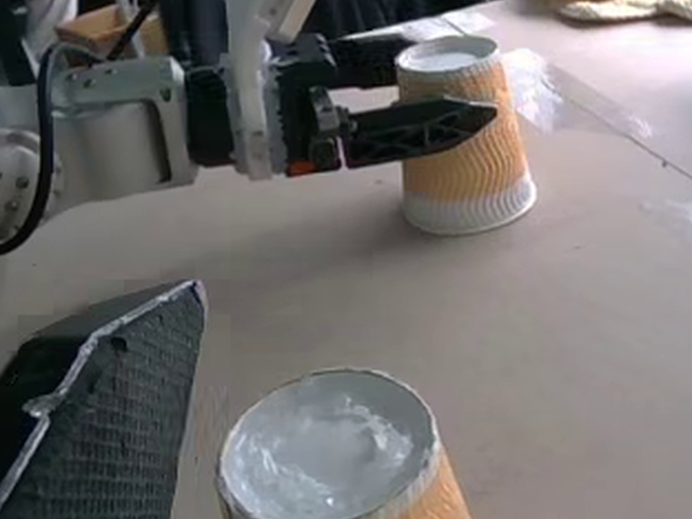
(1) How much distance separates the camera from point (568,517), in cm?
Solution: 27.7 cm.
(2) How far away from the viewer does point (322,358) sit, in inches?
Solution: 14.8 in.
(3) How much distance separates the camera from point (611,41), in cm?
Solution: 63.8 cm.
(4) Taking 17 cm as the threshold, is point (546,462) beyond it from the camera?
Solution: Yes.
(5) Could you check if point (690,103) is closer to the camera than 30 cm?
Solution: No.
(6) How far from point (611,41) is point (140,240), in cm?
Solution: 37.4 cm.
